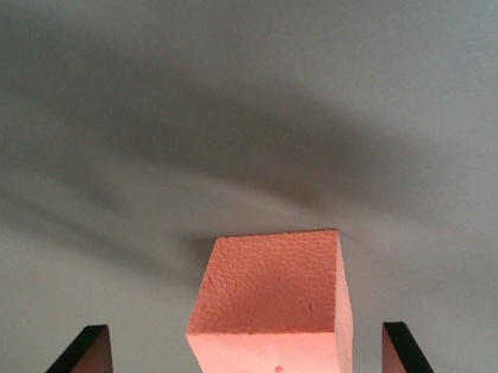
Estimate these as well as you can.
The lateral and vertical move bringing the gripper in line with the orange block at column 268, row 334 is 0.7 cm right and 0.4 cm down.
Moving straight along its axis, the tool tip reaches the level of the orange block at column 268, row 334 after 0.7 cm.
